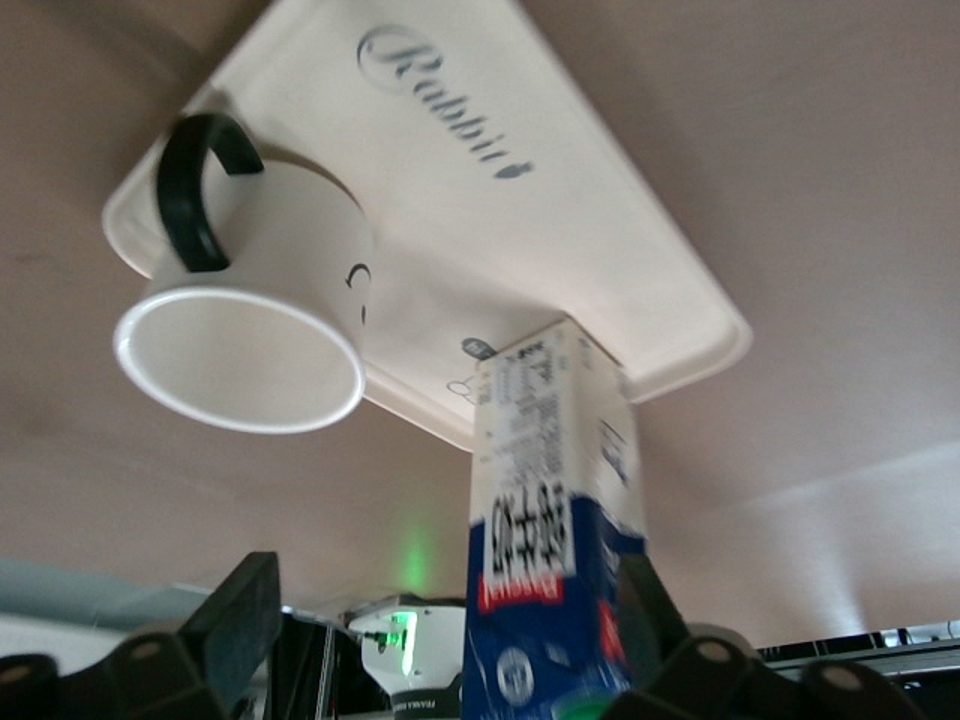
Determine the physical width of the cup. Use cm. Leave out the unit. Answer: 7.6
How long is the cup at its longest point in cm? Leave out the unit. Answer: 12.2
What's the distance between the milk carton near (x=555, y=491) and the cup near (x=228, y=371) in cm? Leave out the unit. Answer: 16.5
